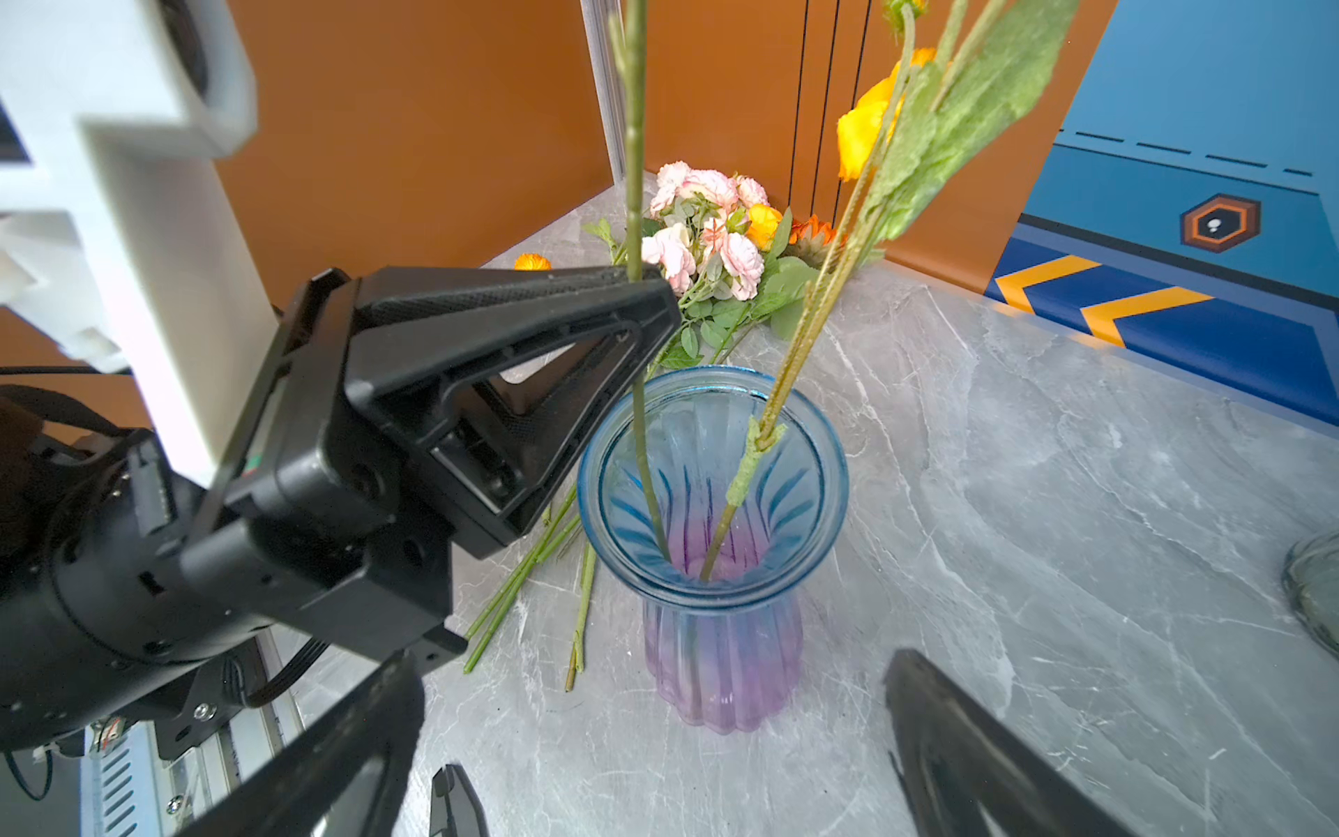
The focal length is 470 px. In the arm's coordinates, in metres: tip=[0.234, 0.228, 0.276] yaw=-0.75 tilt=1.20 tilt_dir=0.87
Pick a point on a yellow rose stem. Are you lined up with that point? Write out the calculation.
Yellow rose stem: at (853, 242)
Going straight down, the gripper lands at: (706, 793)
Gap right in the picture ≈ 0.071 m
Gap up in the picture ≈ 0.116 m
Picture right, in the arm's axes = (cos(yaw), sin(yaw)) = (cos(-0.75), sin(-0.75)) = (0.732, -0.682)
Picture up, in the arm's axes = (-sin(yaw), cos(yaw)) = (0.682, 0.732)
Move = gap right × picture right + gap up × picture up = 0.071 × (0.732, -0.682) + 0.116 × (0.682, 0.732) = (0.131, 0.036) m
New position = tip + move = (0.234, 0.228) + (0.131, 0.036) = (0.365, 0.264) m
Distance to move = √(0.131² + 0.036²) = 0.136 m
Lined up (within 0.02 m)? 0.136 ≥ 0.02, so no
